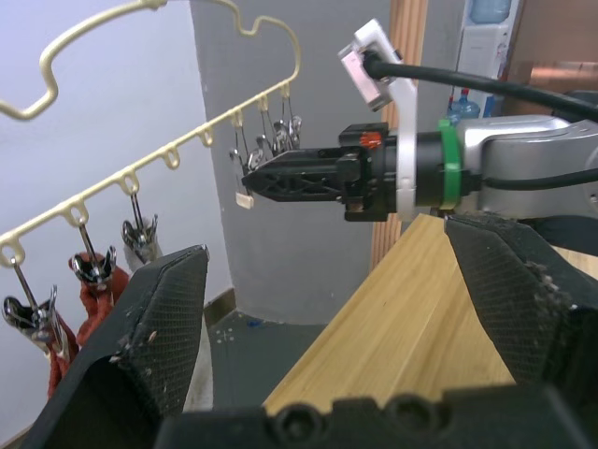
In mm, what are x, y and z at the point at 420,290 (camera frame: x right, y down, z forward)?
(148, 83, 469)

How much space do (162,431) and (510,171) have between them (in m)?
0.213

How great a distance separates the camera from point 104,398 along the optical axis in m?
0.061

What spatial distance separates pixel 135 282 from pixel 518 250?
7.8 centimetres

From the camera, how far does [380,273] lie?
49.9 cm

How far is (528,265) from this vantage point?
6.8 centimetres

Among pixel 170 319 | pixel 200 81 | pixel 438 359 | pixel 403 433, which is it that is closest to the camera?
pixel 403 433

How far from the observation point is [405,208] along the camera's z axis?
23.2 cm

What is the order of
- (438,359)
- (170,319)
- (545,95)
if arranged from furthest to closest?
(438,359) → (545,95) → (170,319)

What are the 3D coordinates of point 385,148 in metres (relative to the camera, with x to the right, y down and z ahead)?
(0.052, -0.047, 0.232)

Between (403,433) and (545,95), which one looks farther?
(545,95)

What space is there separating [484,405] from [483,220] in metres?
0.050

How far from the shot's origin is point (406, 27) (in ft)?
1.511

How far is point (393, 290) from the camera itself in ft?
1.528

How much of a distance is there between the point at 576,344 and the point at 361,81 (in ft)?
0.582

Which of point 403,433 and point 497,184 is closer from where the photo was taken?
point 403,433

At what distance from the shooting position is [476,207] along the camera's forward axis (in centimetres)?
22.7

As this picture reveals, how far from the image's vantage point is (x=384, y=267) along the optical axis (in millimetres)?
512

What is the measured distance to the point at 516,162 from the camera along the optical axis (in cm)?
20.2

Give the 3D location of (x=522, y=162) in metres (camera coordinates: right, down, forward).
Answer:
(0.119, -0.033, 0.200)

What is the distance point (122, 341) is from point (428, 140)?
208mm

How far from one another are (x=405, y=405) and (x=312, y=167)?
0.194 m

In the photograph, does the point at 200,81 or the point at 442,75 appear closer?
the point at 442,75
